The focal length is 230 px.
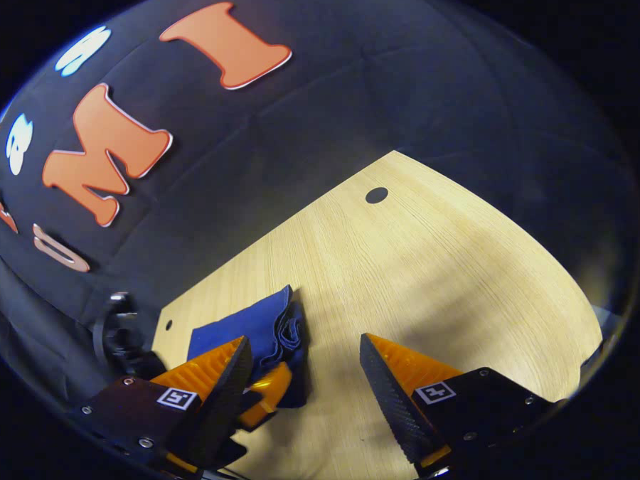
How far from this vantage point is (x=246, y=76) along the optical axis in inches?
13.12

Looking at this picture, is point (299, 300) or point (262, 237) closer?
point (299, 300)

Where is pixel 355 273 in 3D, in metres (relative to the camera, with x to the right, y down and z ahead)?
(0.064, 0.066, 0.390)

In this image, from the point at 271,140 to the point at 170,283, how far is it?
0.647 metres

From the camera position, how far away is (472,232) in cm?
31.9

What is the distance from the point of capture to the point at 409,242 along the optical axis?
37.1cm

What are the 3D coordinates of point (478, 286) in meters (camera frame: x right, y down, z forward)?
(0.234, 0.076, 0.268)

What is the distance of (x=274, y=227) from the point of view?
66.1 cm

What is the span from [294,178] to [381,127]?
0.284 m

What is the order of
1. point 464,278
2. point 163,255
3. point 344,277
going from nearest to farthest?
point 464,278 → point 344,277 → point 163,255

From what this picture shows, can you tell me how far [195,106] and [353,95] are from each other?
1.184 ft

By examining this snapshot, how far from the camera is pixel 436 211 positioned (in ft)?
1.248

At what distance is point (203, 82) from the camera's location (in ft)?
1.012

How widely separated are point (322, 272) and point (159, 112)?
515 millimetres

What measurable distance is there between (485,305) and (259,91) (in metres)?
0.591

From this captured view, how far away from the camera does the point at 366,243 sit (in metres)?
0.419

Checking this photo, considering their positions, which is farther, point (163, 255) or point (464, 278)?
point (163, 255)

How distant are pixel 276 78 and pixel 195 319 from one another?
753 millimetres

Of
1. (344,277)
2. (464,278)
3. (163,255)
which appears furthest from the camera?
(163,255)

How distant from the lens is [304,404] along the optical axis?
264mm

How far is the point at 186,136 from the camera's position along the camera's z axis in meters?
0.381

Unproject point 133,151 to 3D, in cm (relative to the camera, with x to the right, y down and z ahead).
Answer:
(-40.8, -22.9, 34.0)

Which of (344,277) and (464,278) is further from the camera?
(344,277)
